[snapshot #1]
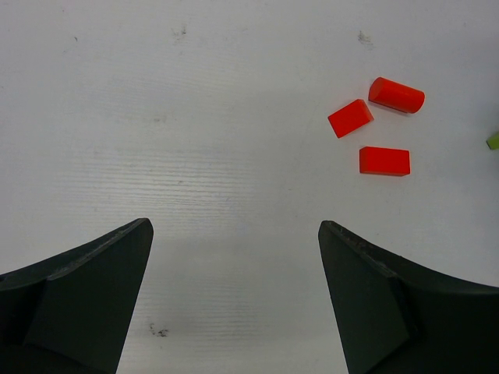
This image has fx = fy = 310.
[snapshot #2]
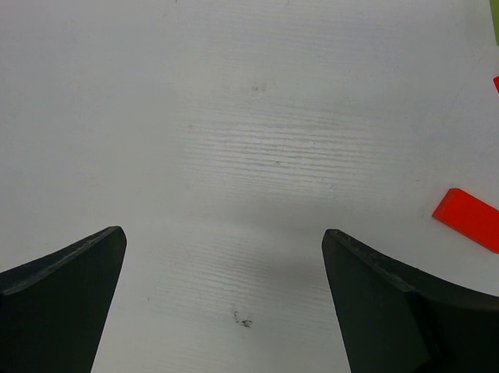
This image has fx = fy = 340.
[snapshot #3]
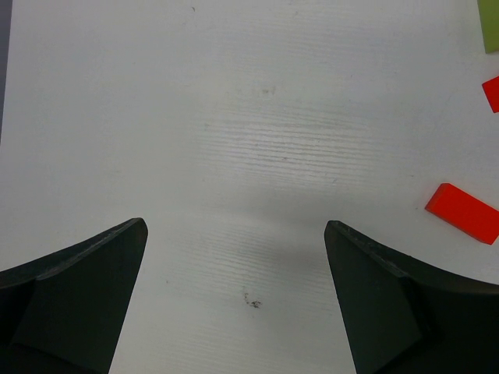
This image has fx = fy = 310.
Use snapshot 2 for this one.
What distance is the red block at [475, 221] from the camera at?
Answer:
228 mm
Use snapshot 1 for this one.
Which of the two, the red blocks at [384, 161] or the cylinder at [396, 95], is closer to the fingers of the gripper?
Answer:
The red blocks
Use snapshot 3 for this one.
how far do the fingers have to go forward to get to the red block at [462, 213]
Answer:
51 mm
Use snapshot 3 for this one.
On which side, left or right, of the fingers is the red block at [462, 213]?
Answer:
Right
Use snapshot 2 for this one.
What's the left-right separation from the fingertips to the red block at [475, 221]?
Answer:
169 mm right
